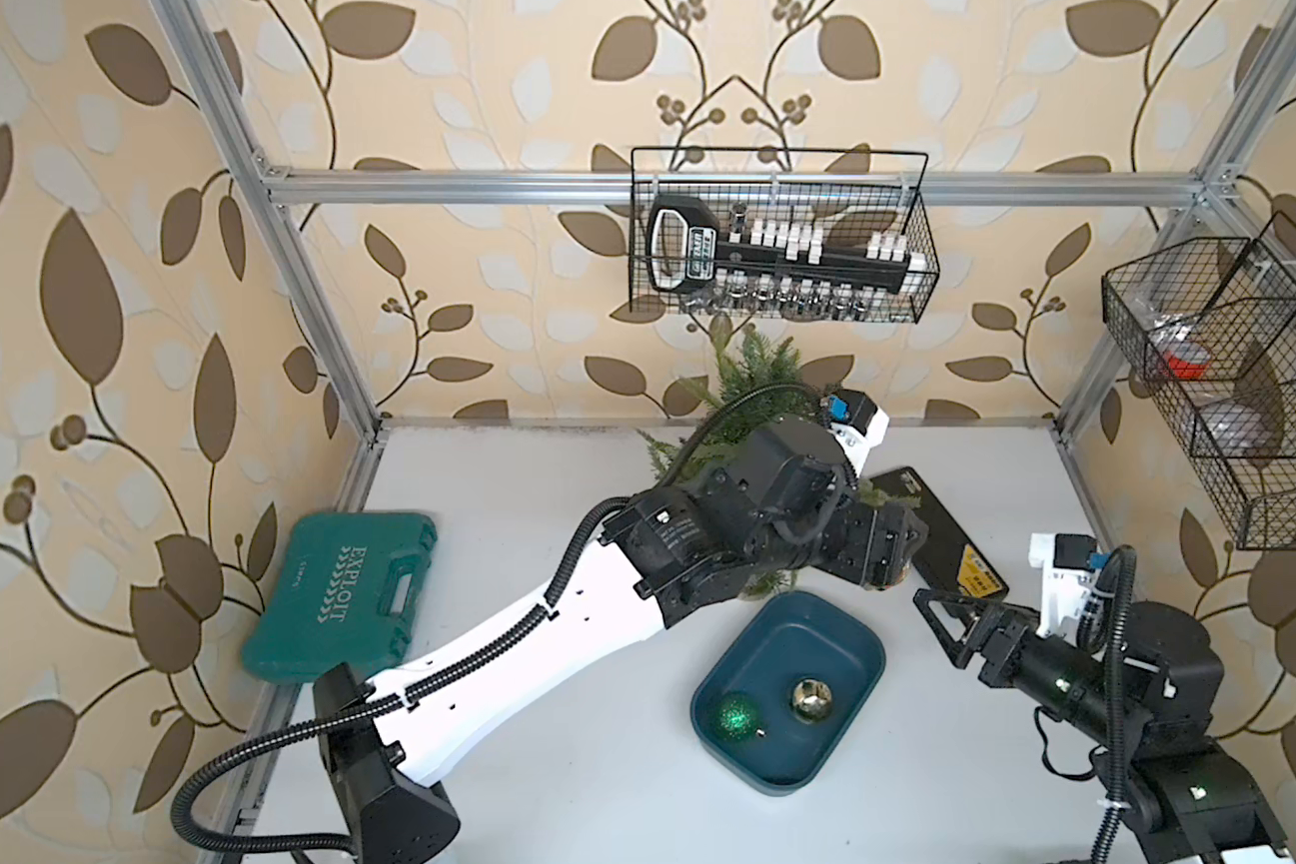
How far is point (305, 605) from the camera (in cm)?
96.6
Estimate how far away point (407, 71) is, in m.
0.85
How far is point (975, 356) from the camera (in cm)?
115.4
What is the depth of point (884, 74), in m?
0.85
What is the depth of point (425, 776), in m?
0.43
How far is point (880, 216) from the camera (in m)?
0.95
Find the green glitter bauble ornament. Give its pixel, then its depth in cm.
(736, 717), 86.1 cm
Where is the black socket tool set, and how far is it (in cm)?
(694, 247), 85.9 cm
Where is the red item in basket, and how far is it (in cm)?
(1177, 369), 83.4 cm
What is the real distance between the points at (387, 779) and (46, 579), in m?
0.47
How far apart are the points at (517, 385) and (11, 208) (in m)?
0.67
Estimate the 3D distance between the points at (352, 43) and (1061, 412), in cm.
116.6
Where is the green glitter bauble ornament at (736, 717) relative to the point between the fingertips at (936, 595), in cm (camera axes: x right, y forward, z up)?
-17.9, 15.3, -16.3
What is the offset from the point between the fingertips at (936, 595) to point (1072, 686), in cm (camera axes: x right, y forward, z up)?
6.6, -11.9, -5.7
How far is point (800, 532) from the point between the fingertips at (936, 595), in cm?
23.8
